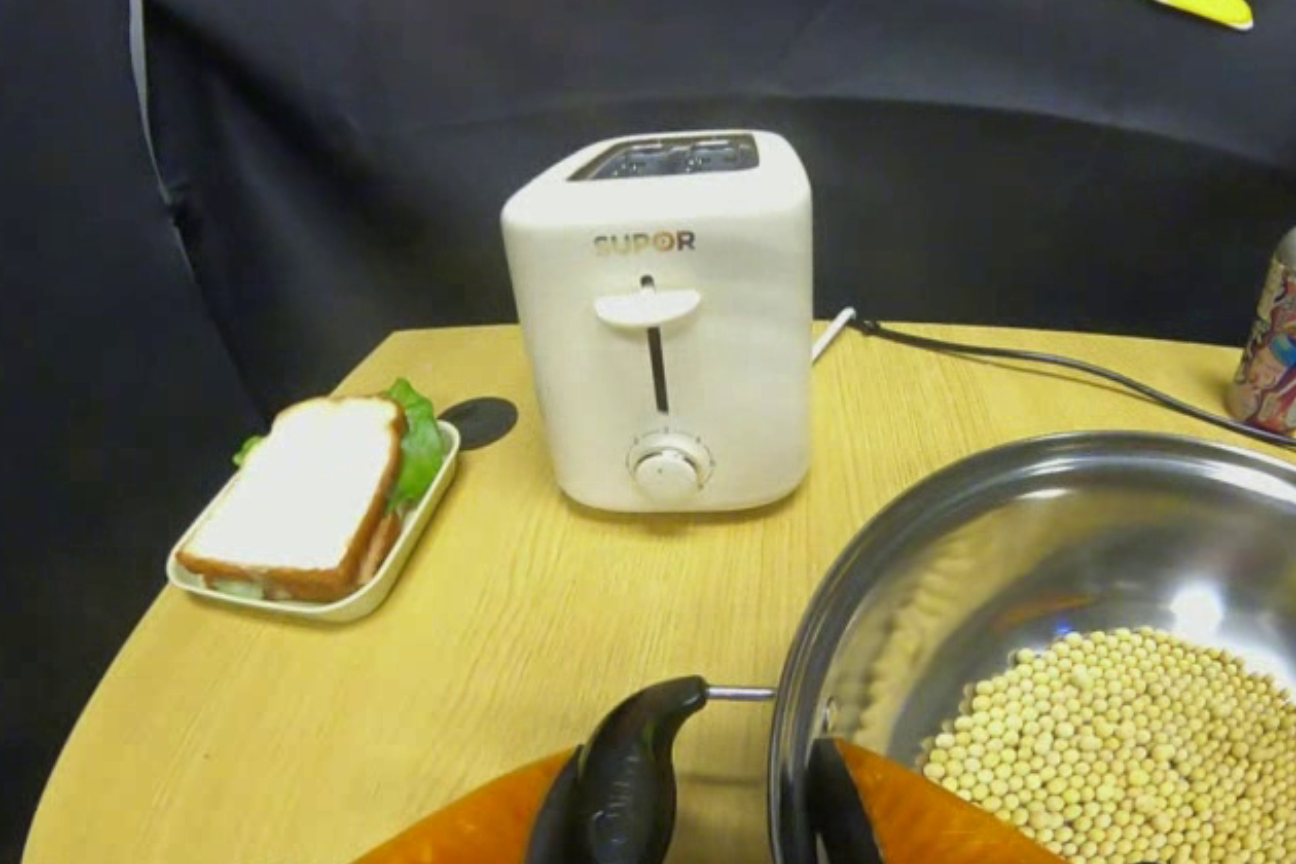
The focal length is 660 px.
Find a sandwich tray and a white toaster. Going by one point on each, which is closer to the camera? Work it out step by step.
Sandwich tray: pixel (367, 595), depth ~ 23.5 cm
White toaster: pixel (659, 225), depth ~ 20.3 cm
Comparison: 20.3 < 23.5
Answer: white toaster
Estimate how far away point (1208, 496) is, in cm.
19.3
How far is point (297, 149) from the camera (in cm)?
41.3
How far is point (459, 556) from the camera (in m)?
0.272
